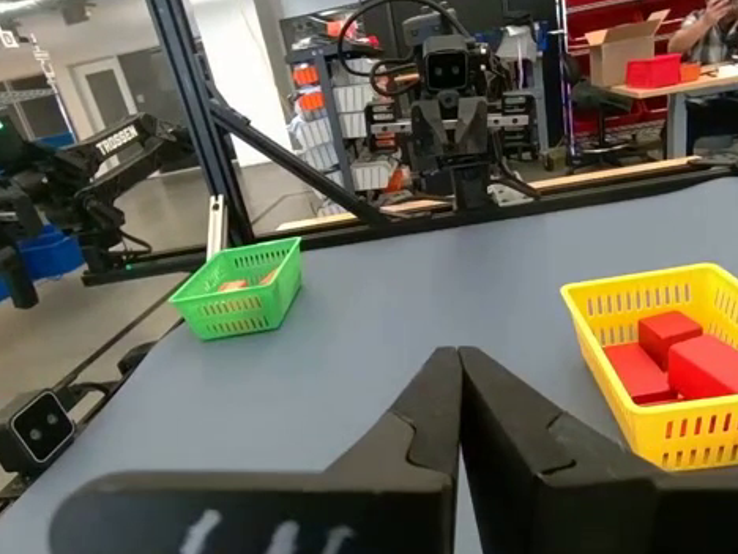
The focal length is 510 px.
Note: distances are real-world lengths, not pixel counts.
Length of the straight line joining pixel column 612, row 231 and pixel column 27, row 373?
about 2863 mm
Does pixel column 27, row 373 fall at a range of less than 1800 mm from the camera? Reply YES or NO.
NO
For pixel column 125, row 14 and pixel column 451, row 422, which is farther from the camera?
pixel column 125, row 14
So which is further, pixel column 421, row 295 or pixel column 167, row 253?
pixel column 167, row 253
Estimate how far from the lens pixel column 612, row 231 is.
about 573 mm
